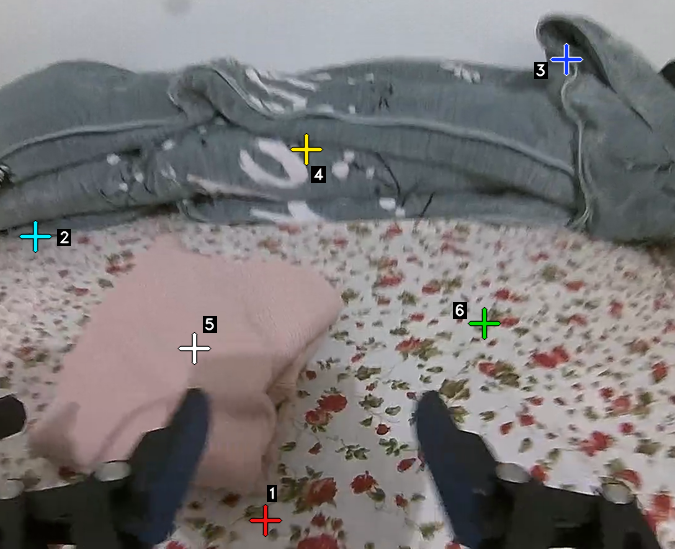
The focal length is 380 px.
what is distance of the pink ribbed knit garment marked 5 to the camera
23.7 cm
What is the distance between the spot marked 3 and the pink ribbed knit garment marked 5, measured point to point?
67.7 cm
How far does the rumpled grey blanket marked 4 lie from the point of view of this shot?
51.1 cm
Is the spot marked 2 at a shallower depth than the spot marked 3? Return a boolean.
False
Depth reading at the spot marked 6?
33.4 cm
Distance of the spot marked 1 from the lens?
18.2 cm
